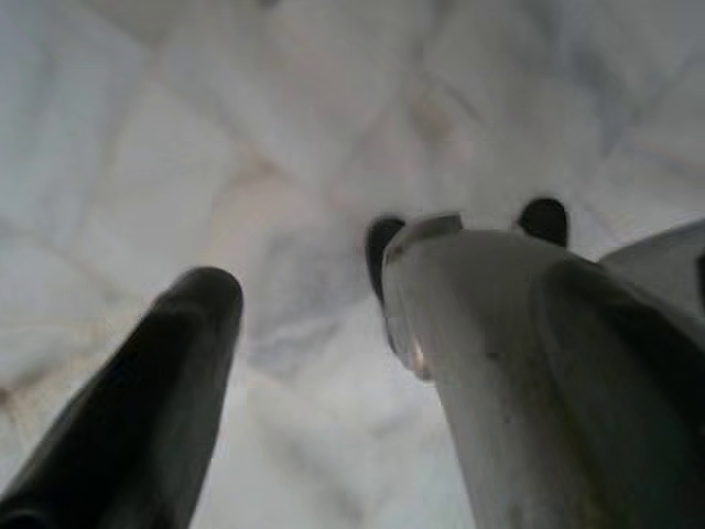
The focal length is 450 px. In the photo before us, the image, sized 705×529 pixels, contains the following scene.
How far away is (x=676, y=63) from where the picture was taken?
53.7cm

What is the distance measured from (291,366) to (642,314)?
1.761 ft

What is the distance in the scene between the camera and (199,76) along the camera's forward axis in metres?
0.527

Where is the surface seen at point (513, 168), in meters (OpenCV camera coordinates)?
(0.195, -0.118, 0.549)

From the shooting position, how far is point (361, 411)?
592mm

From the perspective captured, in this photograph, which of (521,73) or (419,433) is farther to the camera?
(419,433)

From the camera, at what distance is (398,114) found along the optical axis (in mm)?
537

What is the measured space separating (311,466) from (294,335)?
0.602ft

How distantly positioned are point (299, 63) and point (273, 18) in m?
0.058

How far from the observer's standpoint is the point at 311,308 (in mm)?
569

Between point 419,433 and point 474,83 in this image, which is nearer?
point 474,83

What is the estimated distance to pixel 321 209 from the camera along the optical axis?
1.809ft

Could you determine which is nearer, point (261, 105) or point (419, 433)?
point (261, 105)

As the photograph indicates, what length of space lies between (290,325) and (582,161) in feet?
1.371

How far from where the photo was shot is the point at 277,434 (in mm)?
590

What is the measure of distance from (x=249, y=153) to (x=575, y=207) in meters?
0.409

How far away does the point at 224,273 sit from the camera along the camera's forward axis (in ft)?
0.322

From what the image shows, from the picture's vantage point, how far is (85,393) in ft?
0.198

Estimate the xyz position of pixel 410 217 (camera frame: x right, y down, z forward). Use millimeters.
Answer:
(68, -57, 556)

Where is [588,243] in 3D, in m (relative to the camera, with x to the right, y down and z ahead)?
(0.297, -0.027, 0.567)
